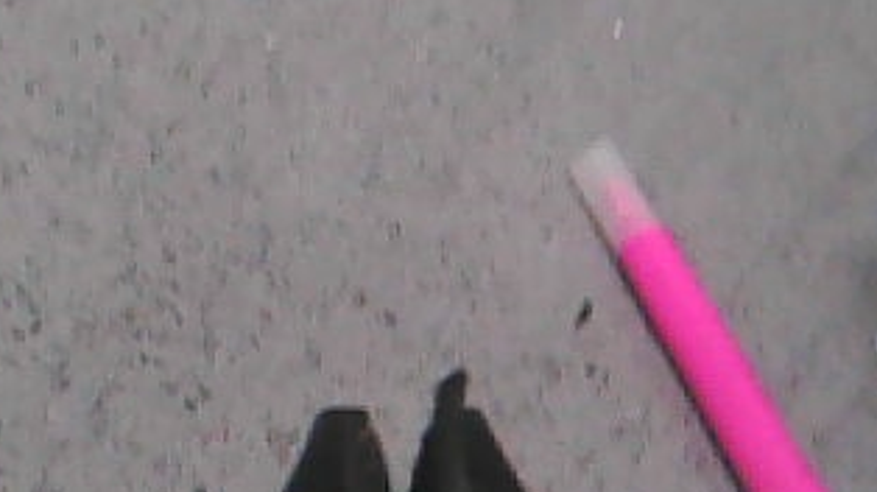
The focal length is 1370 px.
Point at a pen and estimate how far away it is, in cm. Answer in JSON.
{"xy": [713, 362], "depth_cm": 34.0}
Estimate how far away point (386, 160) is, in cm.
38.0
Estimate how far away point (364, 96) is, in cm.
39.9
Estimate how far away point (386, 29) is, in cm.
43.0
